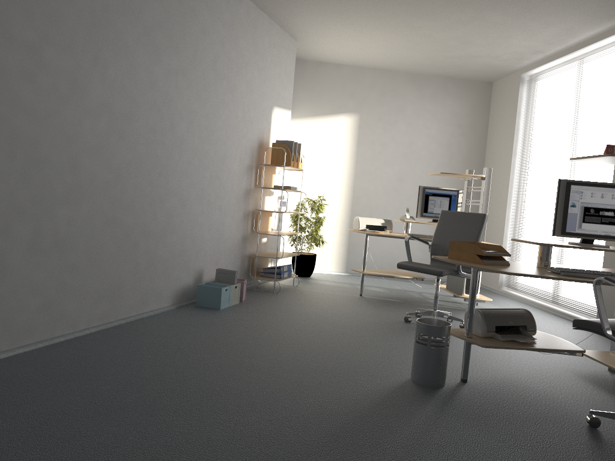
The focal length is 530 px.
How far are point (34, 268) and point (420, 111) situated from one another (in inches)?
234

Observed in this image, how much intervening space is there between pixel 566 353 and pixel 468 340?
0.59m

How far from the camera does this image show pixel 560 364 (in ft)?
12.7

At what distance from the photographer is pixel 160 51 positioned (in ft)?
13.5

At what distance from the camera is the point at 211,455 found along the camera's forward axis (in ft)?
6.86

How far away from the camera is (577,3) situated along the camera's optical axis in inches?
188

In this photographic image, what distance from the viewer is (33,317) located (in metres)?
3.21

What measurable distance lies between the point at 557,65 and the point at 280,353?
17.1 feet

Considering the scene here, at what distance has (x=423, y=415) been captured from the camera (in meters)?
2.69

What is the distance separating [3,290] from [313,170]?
5.09 m

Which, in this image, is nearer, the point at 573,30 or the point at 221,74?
the point at 221,74

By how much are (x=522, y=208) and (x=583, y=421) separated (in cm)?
470

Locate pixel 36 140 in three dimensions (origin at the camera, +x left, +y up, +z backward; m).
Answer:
(1.58, 0.53, -3.10)

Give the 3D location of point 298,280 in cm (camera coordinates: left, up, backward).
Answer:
(11, -64, -684)

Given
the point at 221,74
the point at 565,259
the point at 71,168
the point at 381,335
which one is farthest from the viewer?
the point at 565,259

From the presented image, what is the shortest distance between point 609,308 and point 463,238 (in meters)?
1.59

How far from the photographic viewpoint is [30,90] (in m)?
3.03

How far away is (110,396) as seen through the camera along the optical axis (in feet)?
8.50

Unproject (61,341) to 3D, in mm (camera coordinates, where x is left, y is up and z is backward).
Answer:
(1566, -710, -3392)

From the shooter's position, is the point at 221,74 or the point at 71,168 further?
the point at 221,74

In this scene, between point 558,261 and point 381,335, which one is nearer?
point 381,335

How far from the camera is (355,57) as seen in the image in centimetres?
717

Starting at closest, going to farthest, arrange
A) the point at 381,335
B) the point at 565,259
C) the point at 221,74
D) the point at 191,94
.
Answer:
the point at 381,335
the point at 191,94
the point at 221,74
the point at 565,259
